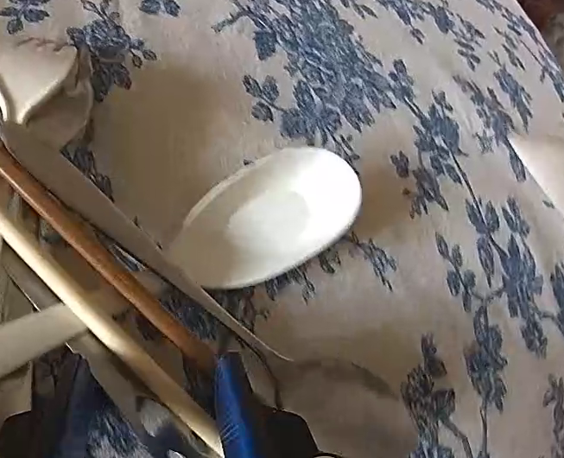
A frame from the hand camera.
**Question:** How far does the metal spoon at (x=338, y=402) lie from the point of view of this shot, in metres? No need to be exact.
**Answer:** 0.15 metres.

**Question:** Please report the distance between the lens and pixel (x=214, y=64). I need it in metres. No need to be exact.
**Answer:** 0.19 metres.

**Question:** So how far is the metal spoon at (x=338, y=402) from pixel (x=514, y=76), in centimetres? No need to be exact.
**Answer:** 24 centimetres.

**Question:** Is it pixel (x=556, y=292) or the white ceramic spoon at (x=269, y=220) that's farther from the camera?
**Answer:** Pixel (x=556, y=292).

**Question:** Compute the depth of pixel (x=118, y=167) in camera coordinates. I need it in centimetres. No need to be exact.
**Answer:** 15 centimetres.

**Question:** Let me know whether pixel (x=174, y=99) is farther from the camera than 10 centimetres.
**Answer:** Yes.

